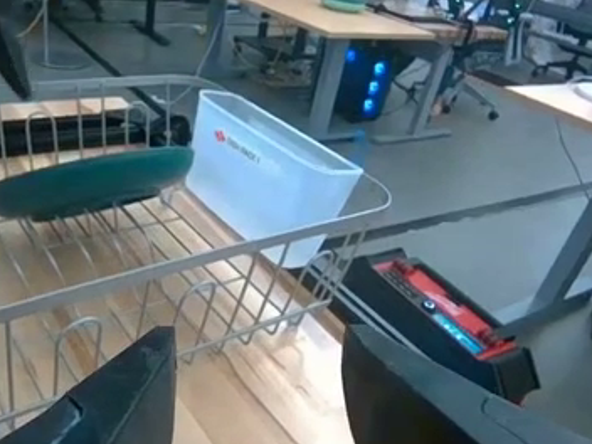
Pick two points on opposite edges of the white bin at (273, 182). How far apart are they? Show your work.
Real size ≈ 10.7 cm
Edges: (228, 224), (286, 125)
Apparent size = sqrt((286 - 228)^2 + (224 - 125)^2) = 115 px
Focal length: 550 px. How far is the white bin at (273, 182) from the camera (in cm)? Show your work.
Depth = focal length * real size / apparent size = 550 * 10.7 / 115 = 51.2 cm
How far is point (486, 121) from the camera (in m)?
3.99
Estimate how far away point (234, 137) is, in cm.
50.2
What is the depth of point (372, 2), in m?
3.12
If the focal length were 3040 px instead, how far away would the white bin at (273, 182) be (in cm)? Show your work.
Depth = focal length * real size / apparent size = 3040 * 10.7 / 115 = 282.9 cm
